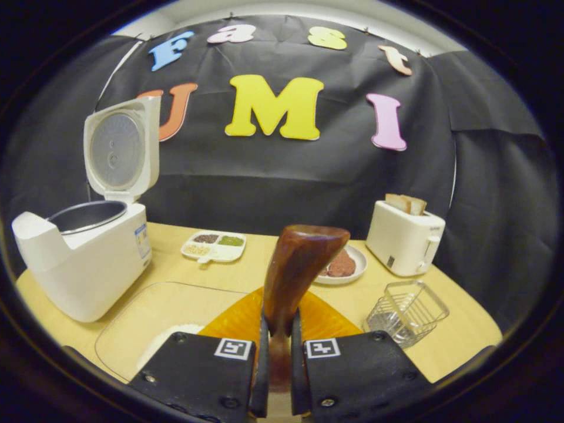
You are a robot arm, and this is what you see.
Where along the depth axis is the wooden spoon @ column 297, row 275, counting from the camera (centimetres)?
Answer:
7.6 centimeters
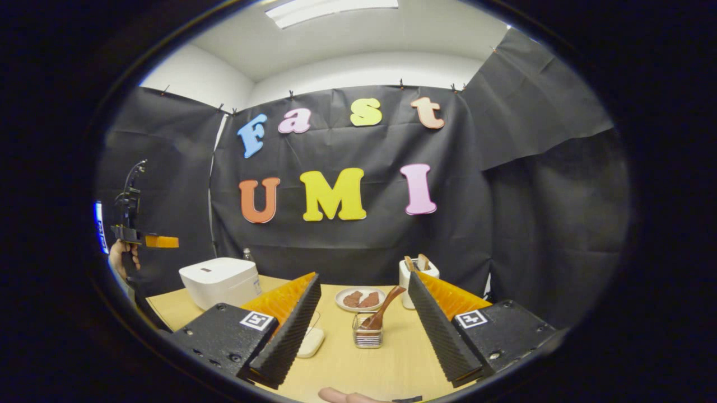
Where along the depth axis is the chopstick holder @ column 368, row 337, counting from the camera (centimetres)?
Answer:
33.3 centimeters
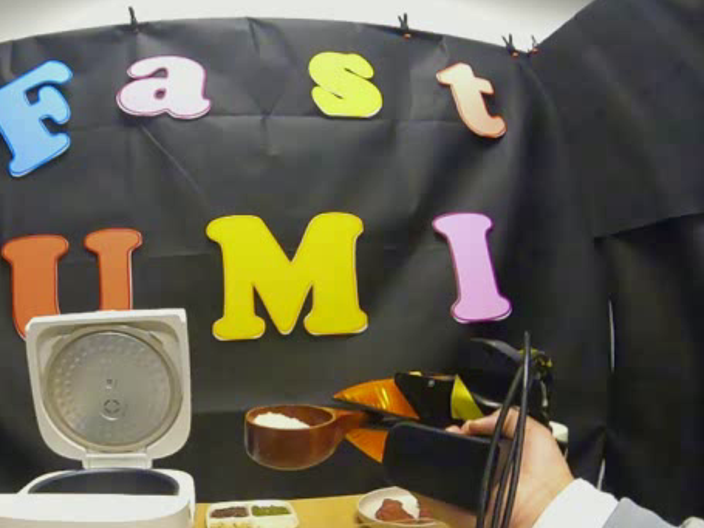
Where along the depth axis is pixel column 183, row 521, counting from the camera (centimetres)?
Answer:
36.8 centimeters
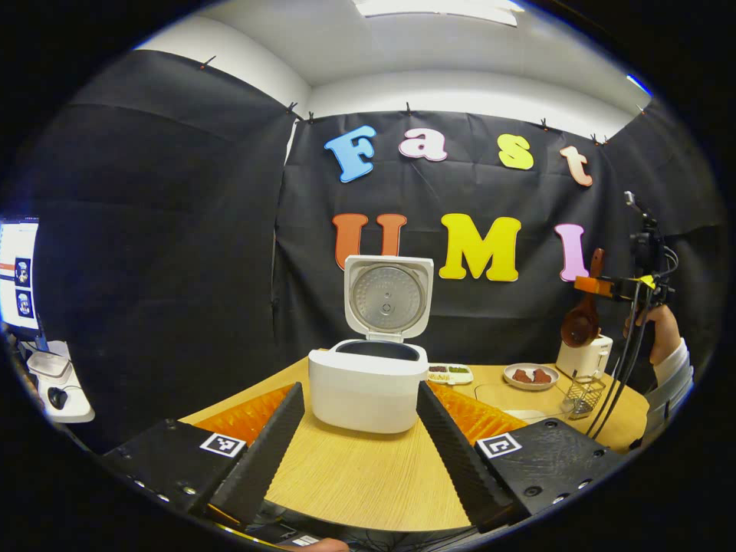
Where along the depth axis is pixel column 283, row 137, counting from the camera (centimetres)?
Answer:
94.8 centimeters
